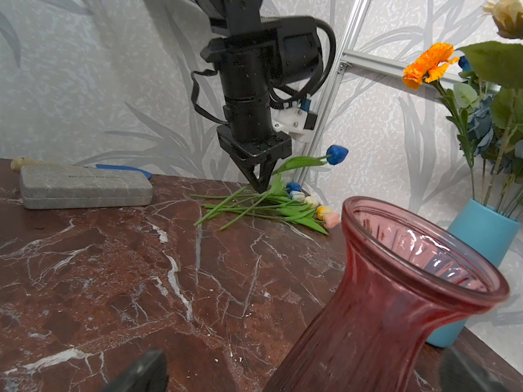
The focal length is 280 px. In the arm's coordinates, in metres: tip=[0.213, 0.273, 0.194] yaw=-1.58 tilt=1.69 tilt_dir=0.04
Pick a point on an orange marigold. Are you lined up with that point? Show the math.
Orange marigold: pixel (438, 54)
Spot straight below the gripper: below the picture
Offset right in the picture ~ 0.142 m
Offset up in the picture ~ 0.363 m
Picture right, in the arm's axes = (cos(yaw), sin(yaw)) = (cos(-1.58), sin(-1.58)) = (-0.009, -1.000)
Picture up, in the arm's axes = (-sin(yaw), cos(yaw)) = (1.000, -0.009)
Move = offset right * picture right + offset up * picture up = 0.142 * (-0.009, -1.000) + 0.363 * (1.000, -0.009) = (0.362, -0.145) m
New position = tip + move = (0.213, 0.273) + (0.362, -0.145) = (0.575, 0.128) m
Distance to move = sqrt(0.362**2 + (-0.145)**2) = 0.390 m
Lined up (within 0.02 m)? 0.390 >= 0.02, so no
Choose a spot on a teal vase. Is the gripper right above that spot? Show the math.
Teal vase: pixel (481, 228)
Spot straight below the gripper: below the picture
Offset right in the picture ~ 0.272 m
Offset up in the picture ~ 0.285 m
Picture right, in the arm's axes = (cos(yaw), sin(yaw)) = (cos(-1.58), sin(-1.58)) = (-0.009, -1.000)
Picture up, in the arm's axes = (-sin(yaw), cos(yaw)) = (1.000, -0.009)
Move = offset right * picture right + offset up * picture up = 0.272 * (-0.009, -1.000) + 0.285 * (1.000, -0.009) = (0.283, -0.275) m
New position = tip + move = (0.213, 0.273) + (0.283, -0.275) = (0.496, -0.002) m
Distance to move = sqrt(0.283**2 + (-0.275)**2) = 0.395 m
Lined up (within 0.02 m)? 0.395 >= 0.02, so no
